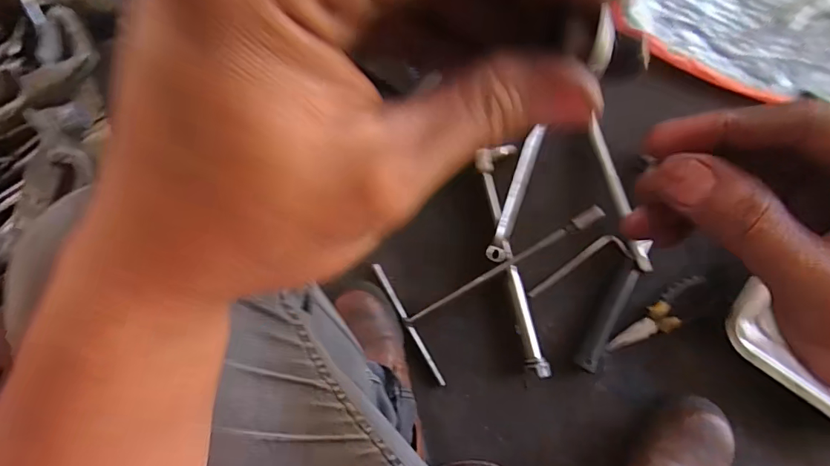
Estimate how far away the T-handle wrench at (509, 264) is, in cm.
61.4
